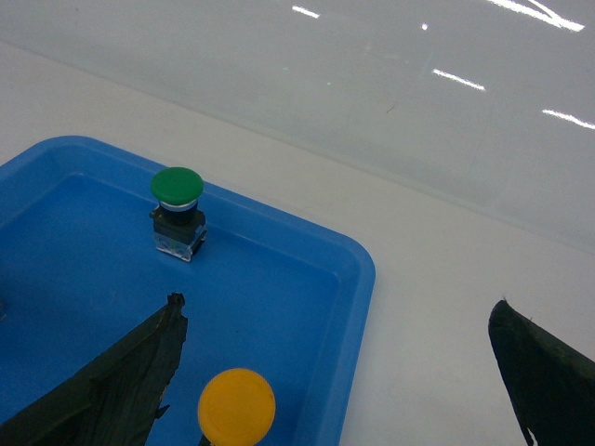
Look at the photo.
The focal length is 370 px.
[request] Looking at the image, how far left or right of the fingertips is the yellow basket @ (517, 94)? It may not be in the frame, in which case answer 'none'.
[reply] none
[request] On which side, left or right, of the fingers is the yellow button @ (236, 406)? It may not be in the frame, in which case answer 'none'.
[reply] Left.
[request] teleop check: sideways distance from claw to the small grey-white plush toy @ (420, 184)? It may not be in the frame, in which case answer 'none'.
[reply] none
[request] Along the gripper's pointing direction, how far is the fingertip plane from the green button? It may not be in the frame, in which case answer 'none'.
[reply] 17.4 centimeters.
